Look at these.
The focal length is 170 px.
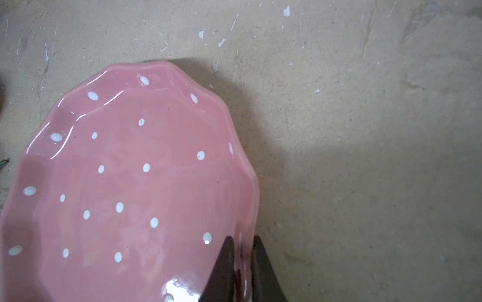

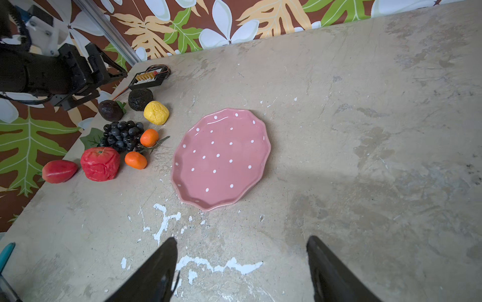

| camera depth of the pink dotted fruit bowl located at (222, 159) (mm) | 317 |
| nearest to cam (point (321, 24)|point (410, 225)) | point (410, 225) |
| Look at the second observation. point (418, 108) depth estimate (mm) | 255 |
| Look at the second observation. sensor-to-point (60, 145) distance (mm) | 574 |
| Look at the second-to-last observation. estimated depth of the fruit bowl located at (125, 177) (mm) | 126 |
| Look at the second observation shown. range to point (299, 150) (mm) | 286 |
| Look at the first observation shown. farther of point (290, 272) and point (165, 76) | point (165, 76) |
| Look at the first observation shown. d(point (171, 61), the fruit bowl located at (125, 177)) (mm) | 97 |
